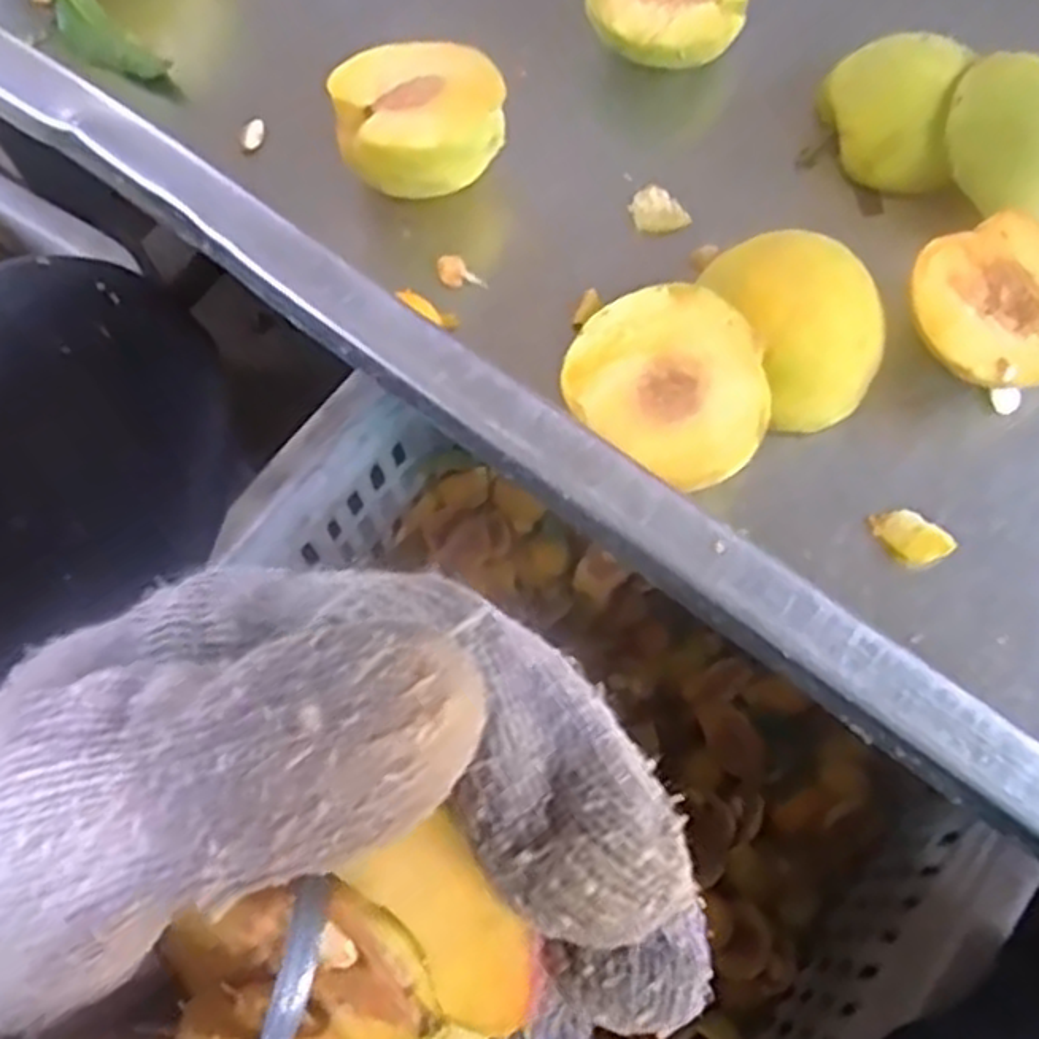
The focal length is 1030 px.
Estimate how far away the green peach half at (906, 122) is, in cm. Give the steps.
Edges: (898, 32), (898, 194)
Actual size ~ 5.8 cm
Size in the image = 194 - 32 = 162 px
Distance from the camera = focal length * actual size / size in the image = 1030 * 5.8 / 162 = 36.9 cm
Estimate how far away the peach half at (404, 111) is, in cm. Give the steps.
Edges: (326, 91), (506, 91)
Actual size ~ 6.3 cm
Size in the image = 506 - 326 = 180 px
Distance from the camera = focal length * actual size / size in the image = 1030 * 6.3 / 180 = 36.0 cm
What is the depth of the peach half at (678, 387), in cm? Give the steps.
Edges: (589, 317), (762, 442)
Actual size ~ 6.8 cm
Size in the image = sqrt((762 - 589)**2 + (442 - 317)**2) = 213 px
Distance from the camera = focal length * actual size / size in the image = 1030 * 6.8 / 213 = 32.9 cm
